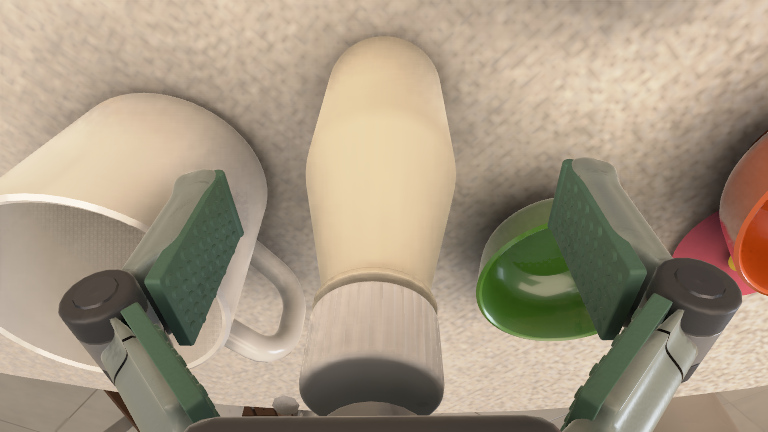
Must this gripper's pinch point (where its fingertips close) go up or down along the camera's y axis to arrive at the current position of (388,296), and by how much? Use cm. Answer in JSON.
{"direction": "down", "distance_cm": 2.0}

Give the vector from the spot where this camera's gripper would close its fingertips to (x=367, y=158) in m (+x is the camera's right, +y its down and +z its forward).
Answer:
(-0.006, -0.008, -0.029)

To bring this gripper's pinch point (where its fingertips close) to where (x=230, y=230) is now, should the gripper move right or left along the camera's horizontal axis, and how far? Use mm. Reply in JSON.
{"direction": "left", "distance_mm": 48}

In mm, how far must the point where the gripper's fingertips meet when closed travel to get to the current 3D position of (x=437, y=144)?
25

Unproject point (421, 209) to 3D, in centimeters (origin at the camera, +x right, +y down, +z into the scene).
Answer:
(0.9, -0.1, 10.2)

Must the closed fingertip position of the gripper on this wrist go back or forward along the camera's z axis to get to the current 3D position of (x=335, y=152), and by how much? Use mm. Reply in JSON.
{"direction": "back", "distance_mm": 24}

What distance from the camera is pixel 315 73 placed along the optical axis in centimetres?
17.6

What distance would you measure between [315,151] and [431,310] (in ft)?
0.186

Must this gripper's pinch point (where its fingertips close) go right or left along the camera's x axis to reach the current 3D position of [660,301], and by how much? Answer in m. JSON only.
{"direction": "right", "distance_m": 0.050}

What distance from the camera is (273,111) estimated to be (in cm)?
18.7

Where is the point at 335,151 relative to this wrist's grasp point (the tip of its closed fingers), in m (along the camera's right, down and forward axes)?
(-0.015, -0.010, -0.023)

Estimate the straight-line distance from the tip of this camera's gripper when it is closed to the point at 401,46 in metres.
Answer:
0.057

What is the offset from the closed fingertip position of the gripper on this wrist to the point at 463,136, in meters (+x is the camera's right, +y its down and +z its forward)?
(0.032, -0.028, 0.056)

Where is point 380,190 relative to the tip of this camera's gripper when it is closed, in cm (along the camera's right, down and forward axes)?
(-0.3, 0.0, -3.5)

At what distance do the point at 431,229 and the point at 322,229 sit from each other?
0.98 inches

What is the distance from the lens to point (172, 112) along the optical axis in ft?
0.559

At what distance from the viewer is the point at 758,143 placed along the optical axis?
174 millimetres

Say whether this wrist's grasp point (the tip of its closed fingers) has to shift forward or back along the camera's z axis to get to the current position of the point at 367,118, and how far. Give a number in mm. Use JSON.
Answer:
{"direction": "back", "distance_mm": 20}

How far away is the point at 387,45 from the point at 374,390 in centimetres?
11.8

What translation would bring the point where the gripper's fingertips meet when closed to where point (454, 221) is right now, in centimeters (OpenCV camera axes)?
(3.2, 0.9, 8.6)
